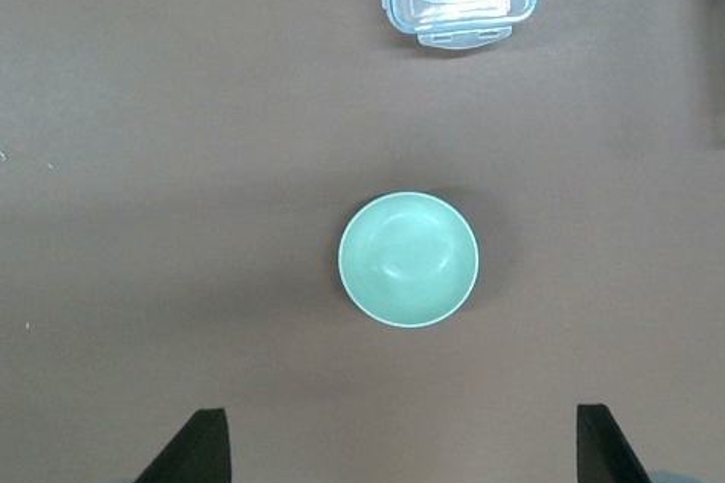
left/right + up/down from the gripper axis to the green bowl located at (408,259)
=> left 20 mm, down 52 mm
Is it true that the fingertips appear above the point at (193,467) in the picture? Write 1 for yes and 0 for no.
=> 1
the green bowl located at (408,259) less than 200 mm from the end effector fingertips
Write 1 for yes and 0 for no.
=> 0
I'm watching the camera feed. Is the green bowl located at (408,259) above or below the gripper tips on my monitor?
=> above
